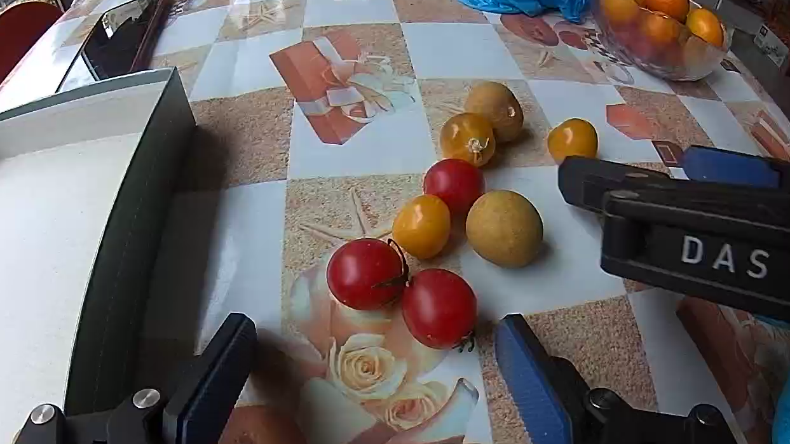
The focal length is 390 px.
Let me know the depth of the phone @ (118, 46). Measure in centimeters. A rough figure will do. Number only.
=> 23
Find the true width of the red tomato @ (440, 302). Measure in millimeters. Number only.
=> 22
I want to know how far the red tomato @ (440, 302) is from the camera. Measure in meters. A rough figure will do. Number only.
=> 0.11
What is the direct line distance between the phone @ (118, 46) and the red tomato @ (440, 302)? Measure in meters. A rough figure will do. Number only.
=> 0.29
